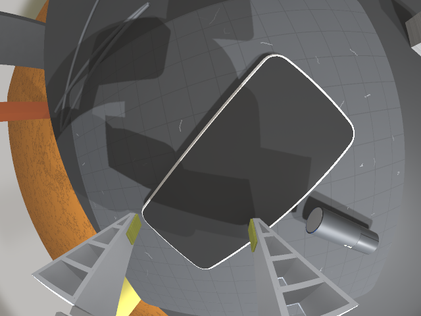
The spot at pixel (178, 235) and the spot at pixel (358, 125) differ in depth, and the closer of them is the spot at pixel (358, 125).
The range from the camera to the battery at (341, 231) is 0.074m.
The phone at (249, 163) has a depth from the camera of 0.092m.
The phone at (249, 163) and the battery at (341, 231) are 0.073m apart.
